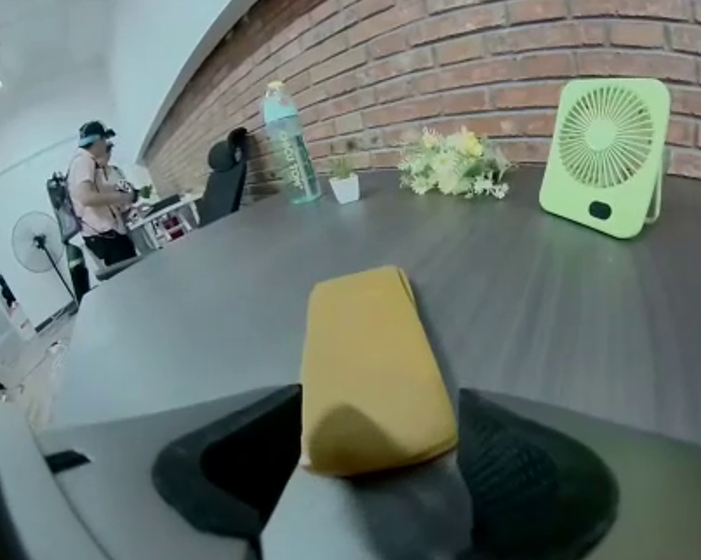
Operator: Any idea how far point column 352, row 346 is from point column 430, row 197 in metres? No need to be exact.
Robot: 0.35 m.
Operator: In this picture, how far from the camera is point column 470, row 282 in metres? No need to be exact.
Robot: 0.21 m.
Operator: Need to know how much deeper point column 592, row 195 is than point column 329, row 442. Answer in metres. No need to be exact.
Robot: 0.08 m.
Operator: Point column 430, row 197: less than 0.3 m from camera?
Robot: No.
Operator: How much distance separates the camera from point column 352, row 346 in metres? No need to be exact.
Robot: 0.15 m.
